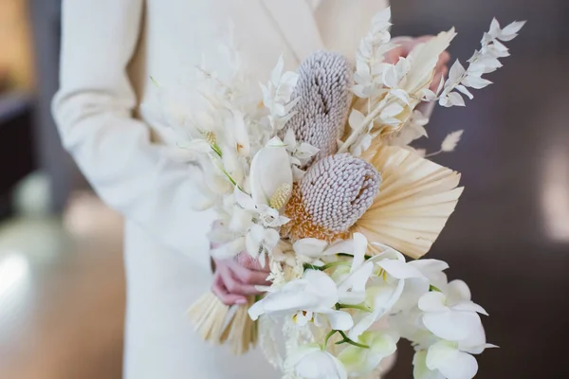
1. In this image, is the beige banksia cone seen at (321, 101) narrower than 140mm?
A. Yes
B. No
A. Yes
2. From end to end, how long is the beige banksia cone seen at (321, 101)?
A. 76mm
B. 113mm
B. 113mm
